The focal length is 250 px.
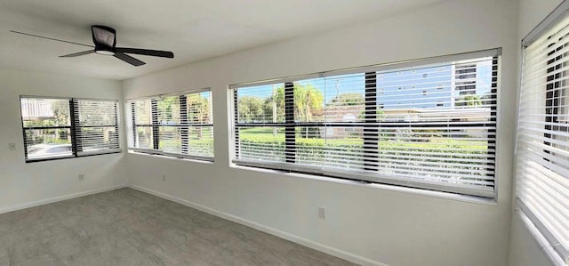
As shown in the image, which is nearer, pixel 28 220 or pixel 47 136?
pixel 28 220

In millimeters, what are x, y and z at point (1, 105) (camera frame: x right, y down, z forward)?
(-4633, -451, 4133)

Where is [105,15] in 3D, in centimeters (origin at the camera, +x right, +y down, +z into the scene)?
(-153, -100, 215)

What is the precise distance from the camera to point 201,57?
3719mm

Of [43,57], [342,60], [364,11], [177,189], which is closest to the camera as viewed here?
[364,11]

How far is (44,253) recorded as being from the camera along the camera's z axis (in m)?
2.88

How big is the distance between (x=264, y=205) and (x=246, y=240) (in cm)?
48

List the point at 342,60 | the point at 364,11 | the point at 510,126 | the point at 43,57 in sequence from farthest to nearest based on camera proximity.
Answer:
the point at 43,57 → the point at 342,60 → the point at 364,11 → the point at 510,126

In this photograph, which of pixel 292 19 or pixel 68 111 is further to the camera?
pixel 68 111

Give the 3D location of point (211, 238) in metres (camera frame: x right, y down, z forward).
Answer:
(-0.91, 1.32, 3.15)

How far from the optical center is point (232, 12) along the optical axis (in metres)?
2.19

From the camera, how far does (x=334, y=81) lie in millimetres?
2709

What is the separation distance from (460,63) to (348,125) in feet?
3.53

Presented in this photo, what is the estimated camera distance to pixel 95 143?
5.25m

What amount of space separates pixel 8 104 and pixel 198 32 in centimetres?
403

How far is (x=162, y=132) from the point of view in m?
4.86

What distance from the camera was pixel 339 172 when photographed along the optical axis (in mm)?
2729

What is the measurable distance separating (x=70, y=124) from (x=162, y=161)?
6.49ft

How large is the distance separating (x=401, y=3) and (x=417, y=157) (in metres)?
1.32

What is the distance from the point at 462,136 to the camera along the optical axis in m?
2.06

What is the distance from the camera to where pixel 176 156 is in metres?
4.62

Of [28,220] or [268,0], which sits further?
[28,220]

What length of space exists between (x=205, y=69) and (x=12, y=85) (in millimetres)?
3335
